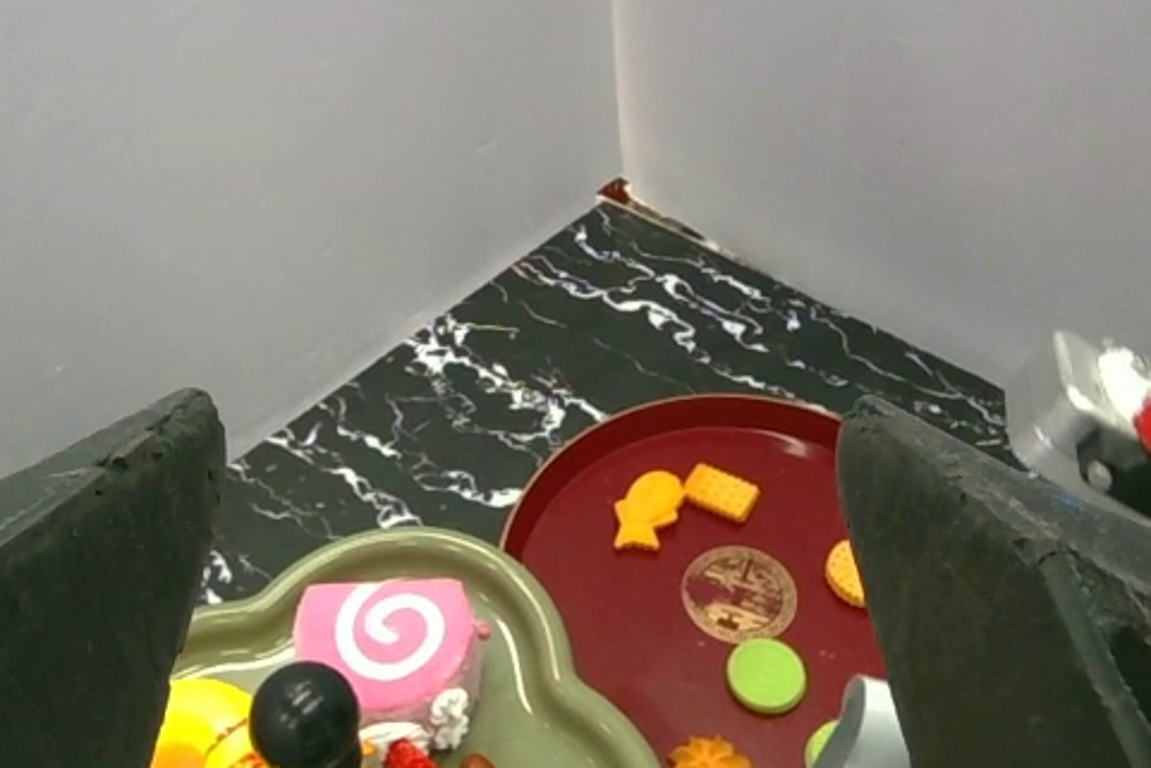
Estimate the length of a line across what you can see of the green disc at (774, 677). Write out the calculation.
Actual span: about 4.4 cm
Edge pixels: (728, 677), (805, 677)
Apparent span = 805 - 728 = 77 px
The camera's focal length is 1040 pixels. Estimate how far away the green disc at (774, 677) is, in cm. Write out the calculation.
Depth = focal length * actual span / apparent span = 1040 * 4.4 / 77 = 59.4 cm
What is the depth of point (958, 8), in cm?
68.3
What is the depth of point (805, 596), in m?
0.64
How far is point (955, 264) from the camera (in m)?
0.79
